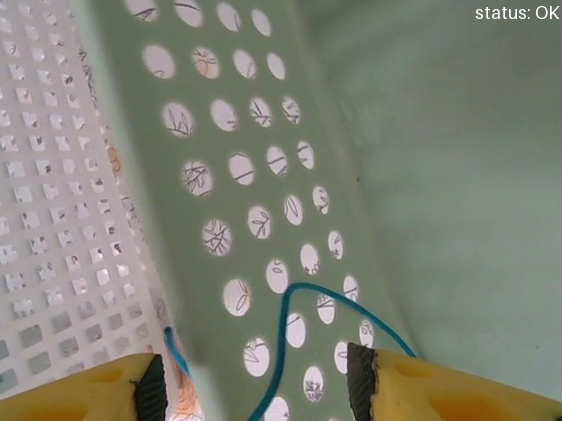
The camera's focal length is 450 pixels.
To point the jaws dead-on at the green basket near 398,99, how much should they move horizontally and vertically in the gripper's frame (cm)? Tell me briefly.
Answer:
Shift 4.5 centimetres right and 4.2 centimetres up.
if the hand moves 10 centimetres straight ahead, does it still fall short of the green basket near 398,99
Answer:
no
